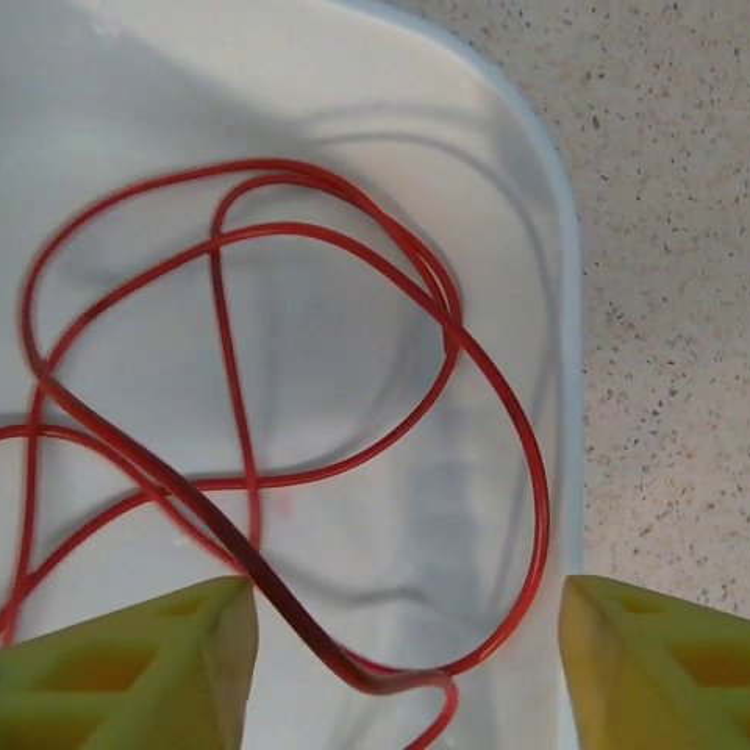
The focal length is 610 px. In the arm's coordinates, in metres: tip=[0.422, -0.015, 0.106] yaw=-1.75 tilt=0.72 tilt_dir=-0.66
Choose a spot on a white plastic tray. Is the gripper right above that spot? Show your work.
White plastic tray: at (41, 105)
Going straight down, the gripper lands at: (292, 553)
Gap right in the image ≈ -0.069 m
Gap up in the image ≈ 0.113 m
Image right, in the arm's axes = (cos(yaw), sin(yaw)) = (cos(-1.75), sin(-1.75)) = (-0.178, -0.984)
Image up, in the arm's axes = (-sin(yaw), cos(yaw)) = (0.984, -0.178)
Move = gap right × image right + gap up × image up = -0.069 × (-0.178, -0.984) + 0.113 × (0.984, -0.178) = (0.123, 0.048) m
New position = tip + move = (0.422, -0.015) + (0.123, 0.048) = (0.545, 0.033) m
Length of the move = √(0.123² + 0.048²) = 0.132 m
Lined up (within 0.02 m)? 0.132 ≥ 0.02, so no
